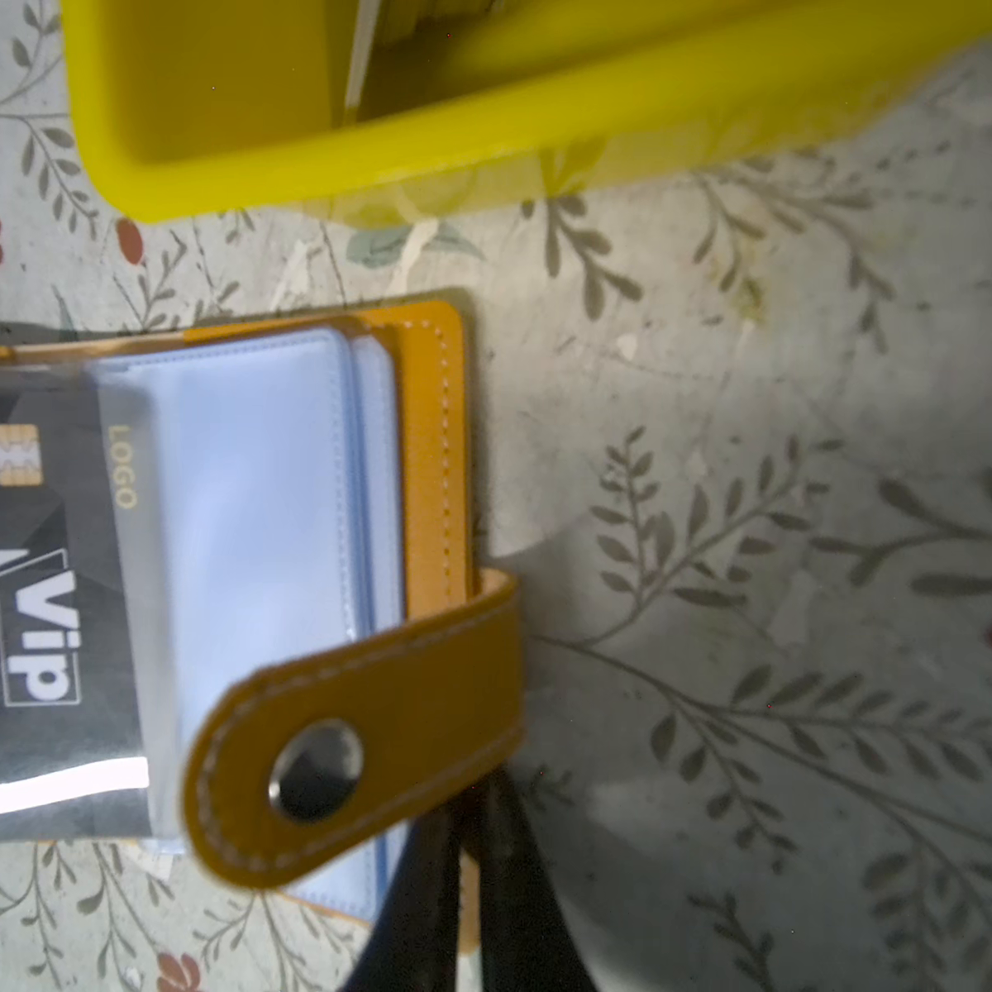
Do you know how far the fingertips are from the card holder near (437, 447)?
From the end effector fingertips to the card holder near (437, 447) it is 57 millimeters.
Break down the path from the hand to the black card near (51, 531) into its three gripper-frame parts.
The displacement from the fingertips to the black card near (51, 531) in the end-effector frame is 84 millimeters left, 29 millimeters up and 35 millimeters forward.
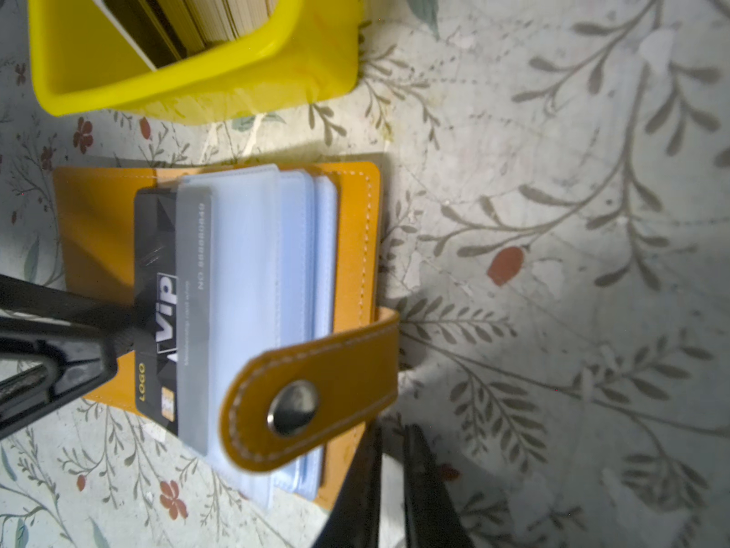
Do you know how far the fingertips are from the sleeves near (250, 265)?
From the end effector fingertips to the sleeves near (250, 265) it is 68 millimeters.
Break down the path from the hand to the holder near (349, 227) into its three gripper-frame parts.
The displacement from the fingertips to the holder near (349, 227) in the end-effector frame is 12 millimeters left, 57 millimeters up and 25 millimeters forward.
